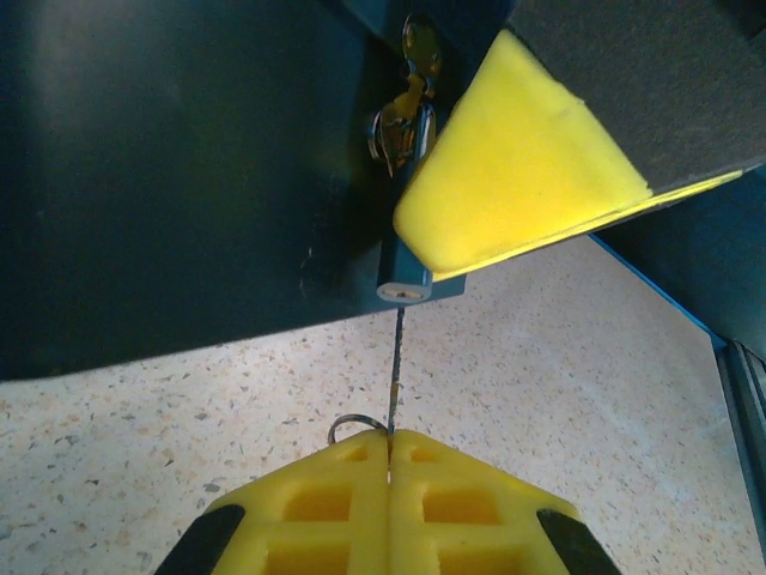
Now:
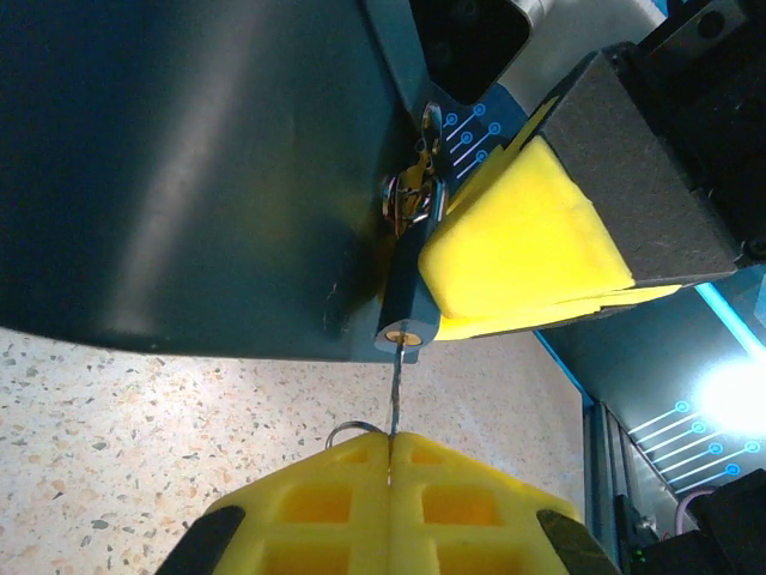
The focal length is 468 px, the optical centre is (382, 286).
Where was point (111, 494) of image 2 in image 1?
[218, 459]
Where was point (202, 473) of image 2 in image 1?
[304, 437]
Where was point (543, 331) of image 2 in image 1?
[645, 272]
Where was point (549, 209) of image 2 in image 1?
moved
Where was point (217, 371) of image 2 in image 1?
[304, 341]
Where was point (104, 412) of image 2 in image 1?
[201, 385]
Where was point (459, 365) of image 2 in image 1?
[559, 316]
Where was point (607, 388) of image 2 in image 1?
[738, 325]
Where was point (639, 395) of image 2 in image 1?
out of view
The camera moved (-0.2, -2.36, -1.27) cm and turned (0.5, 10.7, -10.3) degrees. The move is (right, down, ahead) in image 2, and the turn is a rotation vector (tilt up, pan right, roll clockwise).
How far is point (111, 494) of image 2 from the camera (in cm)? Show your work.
In image 1: (218, 459)
Lens distortion: small
Without the rotation = (218, 459) rotated by (-0.5, -10.7, 10.3) degrees = (78, 437)
Shift in y = 437 - 494 = -57 px
Pixels from centre = 437 - 286 = 151 px
Depth = (focal length * move down - pixels from centre * move ahead) / shift = (468 * (-2.36) - 151 * (-1.27)) / (-57) = (-1104.48 - (-191.77)) / (-57) = -912.71 / (-57) = 16.0 cm
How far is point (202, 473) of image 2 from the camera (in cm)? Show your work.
In image 1: (304, 437)
Lens distortion: small
Without the rotation = (304, 437) rotated by (-0.5, -10.7, 10.3) degrees = (182, 425)
Shift in y = 425 - 473 = -48 px
Pixels from centre = 425 - 286 = 139 px
Depth = (focal length * move down - pixels from centre * move ahead) / shift = (468 * (-2.36) - 139 * (-1.27)) / (-48) = (-1104.48 - (-176.53)) / (-48) = -927.95 / (-48) = 19.3 cm
